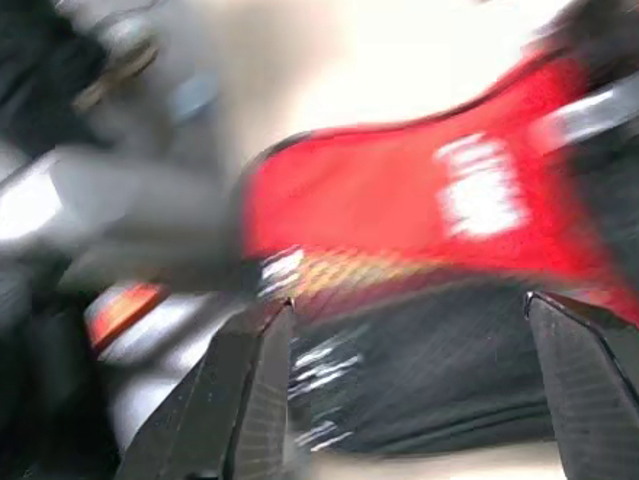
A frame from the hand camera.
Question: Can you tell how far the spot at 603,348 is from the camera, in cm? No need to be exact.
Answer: Maybe 7 centimetres.

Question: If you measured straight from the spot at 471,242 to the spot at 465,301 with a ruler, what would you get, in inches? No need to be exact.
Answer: Best guess: 1 inch.

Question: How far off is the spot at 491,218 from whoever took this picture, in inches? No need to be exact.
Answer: It's about 8 inches away.

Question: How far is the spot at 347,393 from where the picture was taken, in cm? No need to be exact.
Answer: It's 21 centimetres away.

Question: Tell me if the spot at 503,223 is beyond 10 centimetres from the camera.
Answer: yes

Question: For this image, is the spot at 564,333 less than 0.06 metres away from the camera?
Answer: no

